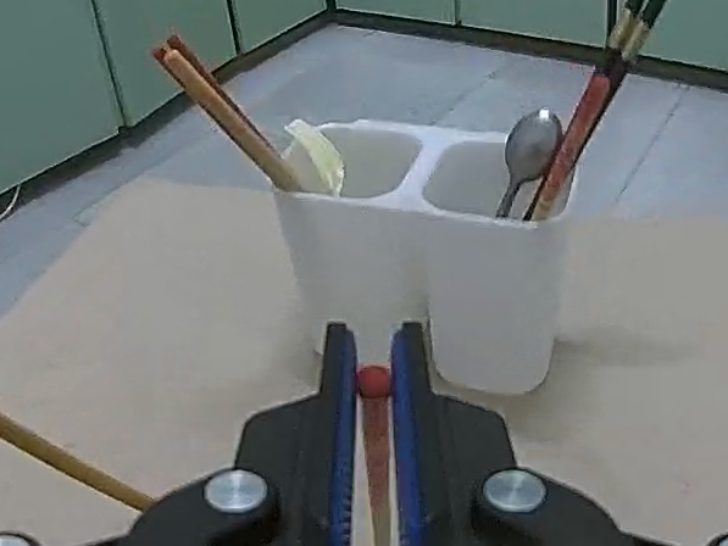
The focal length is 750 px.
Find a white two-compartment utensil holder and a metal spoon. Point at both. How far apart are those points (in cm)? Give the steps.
White two-compartment utensil holder: at (412, 239), depth ≈ 35.7 cm
Metal spoon: at (527, 134), depth ≈ 38.2 cm
Gap in the image plane ≈ 8.0 cm
Depth gap = 38.2 − 35.7 = 2.5 cm
Straight-line distance = √(gap in the image plane² + depth gap²) = √(8.0² + 2.5²) = 8.4 cm
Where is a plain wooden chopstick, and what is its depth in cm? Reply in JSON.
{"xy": [229, 118], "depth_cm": 33.4}
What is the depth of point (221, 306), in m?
0.48
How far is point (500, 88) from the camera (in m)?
1.88
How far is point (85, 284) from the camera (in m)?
0.51
